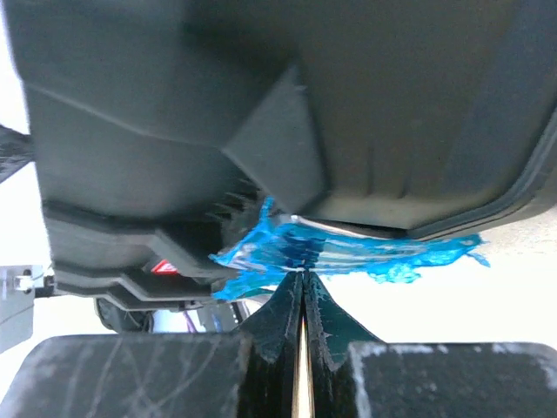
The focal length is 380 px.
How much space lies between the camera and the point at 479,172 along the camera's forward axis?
0.259 feet

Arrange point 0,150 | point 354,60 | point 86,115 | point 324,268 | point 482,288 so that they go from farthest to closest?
point 482,288 → point 324,268 → point 0,150 → point 86,115 → point 354,60

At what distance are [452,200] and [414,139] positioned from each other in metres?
0.022

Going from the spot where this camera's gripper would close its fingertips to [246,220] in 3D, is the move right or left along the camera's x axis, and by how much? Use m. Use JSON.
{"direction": "left", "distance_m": 0.021}

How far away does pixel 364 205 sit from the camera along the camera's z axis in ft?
0.277

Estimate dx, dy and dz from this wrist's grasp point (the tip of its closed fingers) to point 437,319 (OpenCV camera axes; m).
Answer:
(0.090, 0.041, 0.080)

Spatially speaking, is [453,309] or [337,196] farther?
[453,309]

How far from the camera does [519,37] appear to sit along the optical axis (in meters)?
0.067

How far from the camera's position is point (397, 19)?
6.0 centimetres

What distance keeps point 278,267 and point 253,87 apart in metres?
0.088

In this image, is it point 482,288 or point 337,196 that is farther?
point 482,288

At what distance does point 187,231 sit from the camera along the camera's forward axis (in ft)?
0.508

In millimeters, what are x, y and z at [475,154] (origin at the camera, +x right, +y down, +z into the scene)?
(42, -11, 77)

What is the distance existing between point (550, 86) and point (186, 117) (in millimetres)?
72

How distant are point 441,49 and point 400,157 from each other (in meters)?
0.021

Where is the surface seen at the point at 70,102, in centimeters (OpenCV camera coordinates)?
(-3.8, -1.9, 7.1)

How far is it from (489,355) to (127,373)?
0.031 metres

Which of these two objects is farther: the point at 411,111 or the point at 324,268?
the point at 324,268

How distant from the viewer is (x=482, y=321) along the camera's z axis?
20.1 cm

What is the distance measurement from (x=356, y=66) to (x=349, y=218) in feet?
0.135

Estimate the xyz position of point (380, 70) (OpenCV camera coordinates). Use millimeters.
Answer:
(18, -24, 64)

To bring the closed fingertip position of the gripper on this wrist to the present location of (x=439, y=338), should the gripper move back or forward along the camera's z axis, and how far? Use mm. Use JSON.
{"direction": "forward", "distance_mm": 78}

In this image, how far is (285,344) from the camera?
0.245 feet

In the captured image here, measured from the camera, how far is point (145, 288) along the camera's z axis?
0.247 metres

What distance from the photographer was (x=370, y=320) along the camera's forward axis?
11.12 inches

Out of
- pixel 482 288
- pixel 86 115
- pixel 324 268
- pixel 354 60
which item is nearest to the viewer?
pixel 354 60

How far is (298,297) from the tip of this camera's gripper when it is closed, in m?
0.038
